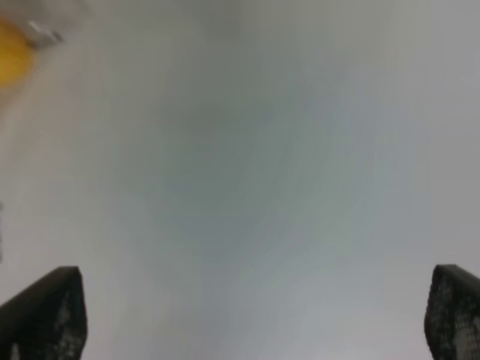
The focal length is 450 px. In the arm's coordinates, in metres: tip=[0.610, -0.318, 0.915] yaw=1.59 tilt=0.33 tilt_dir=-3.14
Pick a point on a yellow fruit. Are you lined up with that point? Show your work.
Yellow fruit: pixel (11, 49)
Going straight down, the gripper lands at: (243, 209)
Gap right in the picture ≈ -0.134 m
Gap up in the picture ≈ 0.099 m
Picture right, in the arm's axes = (cos(yaw), sin(yaw)) = (cos(1.59), sin(1.59)) = (-0.019, 1.000)
Picture up, in the arm's axes = (-sin(yaw), cos(yaw)) = (-1.000, -0.019)
Move = gap right × picture right + gap up × picture up = -0.134 × (-0.019, 1.000) + 0.099 × (-1.000, -0.019) = (-0.096, -0.136) m
Goal = tip + move = (0.610, -0.318) + (-0.096, -0.136) = (0.514, -0.454) m
Length of the move = √((-0.096)² + (-0.136)²) = 0.166 m
Lined up (within 0.02 m)? 0.166 ≥ 0.02, so no
